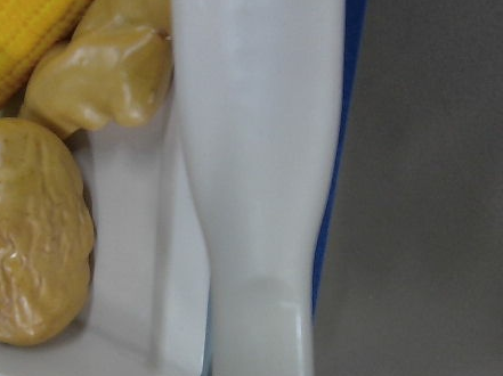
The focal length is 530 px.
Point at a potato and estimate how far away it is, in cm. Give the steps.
Position in the image: (9, 225)
Opposite edges: (10, 119), (10, 343)
Size in the image = 343 - 119 = 224 px
True size: about 9.1 cm
Distance from the camera = focal length * true size / size in the image = 530 * 9.1 / 224 = 21.5 cm
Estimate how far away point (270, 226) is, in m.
0.11
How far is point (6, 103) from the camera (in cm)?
23.8
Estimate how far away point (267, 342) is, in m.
0.11
